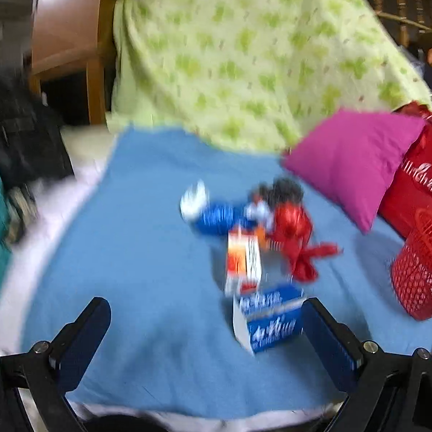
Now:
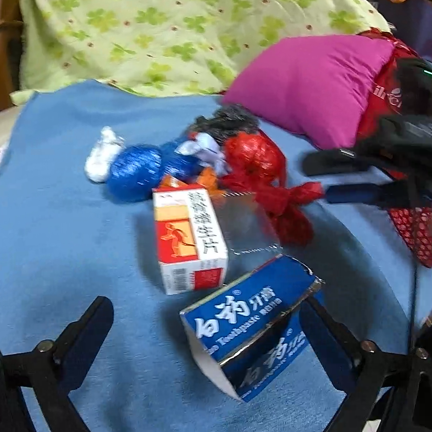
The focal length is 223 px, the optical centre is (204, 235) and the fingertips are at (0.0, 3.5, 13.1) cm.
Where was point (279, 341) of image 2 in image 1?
[277, 318]
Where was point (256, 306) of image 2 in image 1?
[269, 298]
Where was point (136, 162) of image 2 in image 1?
[218, 213]
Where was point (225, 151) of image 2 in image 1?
[274, 215]
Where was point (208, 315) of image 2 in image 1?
[246, 297]
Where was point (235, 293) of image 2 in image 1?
[261, 291]
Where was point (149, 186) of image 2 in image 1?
[225, 229]
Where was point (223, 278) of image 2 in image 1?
[256, 288]
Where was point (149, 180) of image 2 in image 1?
[226, 225]
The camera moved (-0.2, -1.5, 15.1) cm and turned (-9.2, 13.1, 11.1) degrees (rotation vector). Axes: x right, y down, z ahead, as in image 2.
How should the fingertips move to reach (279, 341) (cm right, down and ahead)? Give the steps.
Match in image 1: (277, 318)
Lens distortion: significant, but it mostly cancels in the depth
Corrected for the turn = (277, 318) rotated by (9.2, -13.1, -11.1) degrees = (232, 267)
Parallax in y = 267 − 341 = -74 px
Pixels from centre = 267 − 235 = 32 px
Depth = (focal length × move down − pixels from centre × move ahead) / parallax = (223 × (-1.5) − 32 × 15.1) / (-74) = (-334.5 − 483.2) / (-74) = -817.7 / (-74) = 11.1 cm
Right of the camera ≈ 4.2 cm
Down from the camera ≈ 6.0 cm
From the fingertips = (right, down, depth) − fingertips = (4.2, 6.0, 11.1) − (0.0, 3.5, 13.1) = (4.2, 2.5, -2.0) cm
Between the fingers? maybe
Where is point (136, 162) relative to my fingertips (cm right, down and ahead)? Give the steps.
Match in image 1: (218, 213)
Lens distortion: too large to triangulate
Estimated depth ≈ 21.7 cm
Right of the camera ≈ -7.2 cm
Down from the camera ≈ -7.6 cm
From the fingertips = (right, down, depth) − fingertips = (-7.2, -7.6, 21.7) − (0.0, 3.5, 13.1) = (-7.2, -11.1, 8.6) cm
Between the fingers? no
